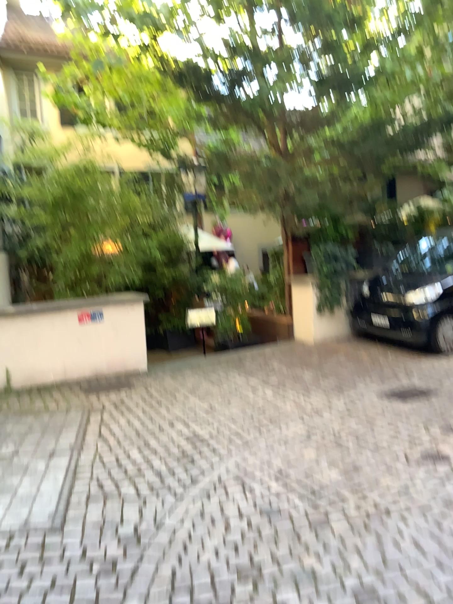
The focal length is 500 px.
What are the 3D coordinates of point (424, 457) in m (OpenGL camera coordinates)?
(1.33, -1.09, -3.38)

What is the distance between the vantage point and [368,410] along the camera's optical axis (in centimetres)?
417

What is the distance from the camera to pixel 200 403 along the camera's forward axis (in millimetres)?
4578

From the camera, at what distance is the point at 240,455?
11.5ft

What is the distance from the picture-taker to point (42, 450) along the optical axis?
367cm

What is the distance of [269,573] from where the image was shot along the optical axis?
2189 millimetres

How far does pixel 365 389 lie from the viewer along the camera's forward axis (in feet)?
15.5

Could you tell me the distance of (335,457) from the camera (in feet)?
11.1

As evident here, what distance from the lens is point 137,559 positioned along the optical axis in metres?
2.37

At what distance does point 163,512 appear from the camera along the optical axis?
2.82m

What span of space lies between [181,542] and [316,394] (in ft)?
8.04

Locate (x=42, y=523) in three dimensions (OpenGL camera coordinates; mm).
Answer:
(-979, -1222, -2695)

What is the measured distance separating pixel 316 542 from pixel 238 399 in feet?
7.45

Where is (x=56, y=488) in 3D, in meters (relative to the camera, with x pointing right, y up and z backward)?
(-1.03, -1.18, -3.09)

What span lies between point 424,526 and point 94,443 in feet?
7.57
